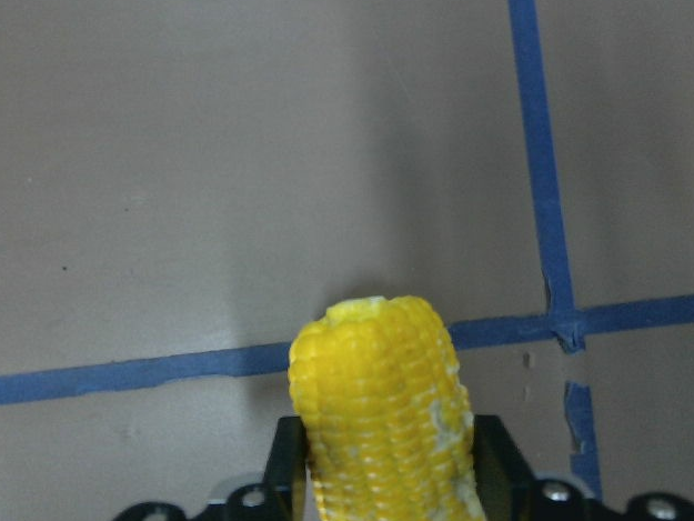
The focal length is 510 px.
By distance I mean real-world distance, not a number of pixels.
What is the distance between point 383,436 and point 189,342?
84mm

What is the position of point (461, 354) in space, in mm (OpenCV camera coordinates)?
(42, 35, 190)

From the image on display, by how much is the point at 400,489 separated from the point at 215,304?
9.1 cm

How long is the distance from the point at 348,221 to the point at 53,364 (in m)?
0.119

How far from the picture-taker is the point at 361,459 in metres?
0.145

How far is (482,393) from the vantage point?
18.9 cm

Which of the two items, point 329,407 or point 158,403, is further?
point 158,403

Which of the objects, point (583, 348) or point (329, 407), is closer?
point (329, 407)

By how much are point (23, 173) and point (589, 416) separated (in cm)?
22.6

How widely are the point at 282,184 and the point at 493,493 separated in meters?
0.122

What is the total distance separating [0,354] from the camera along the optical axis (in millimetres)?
186

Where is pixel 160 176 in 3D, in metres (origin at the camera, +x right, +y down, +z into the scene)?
(-0.069, -0.031, 0.189)

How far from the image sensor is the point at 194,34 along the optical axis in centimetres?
19.0

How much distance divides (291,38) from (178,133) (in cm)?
5.5

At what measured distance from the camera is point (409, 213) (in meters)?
0.190

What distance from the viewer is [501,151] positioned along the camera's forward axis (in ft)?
0.628

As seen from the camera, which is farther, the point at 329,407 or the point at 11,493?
the point at 11,493

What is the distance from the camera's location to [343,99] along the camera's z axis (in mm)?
191

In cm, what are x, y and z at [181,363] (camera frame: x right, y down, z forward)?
(-6.0, 3.8, 18.7)

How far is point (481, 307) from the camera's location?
0.623 ft

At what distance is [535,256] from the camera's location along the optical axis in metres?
0.191
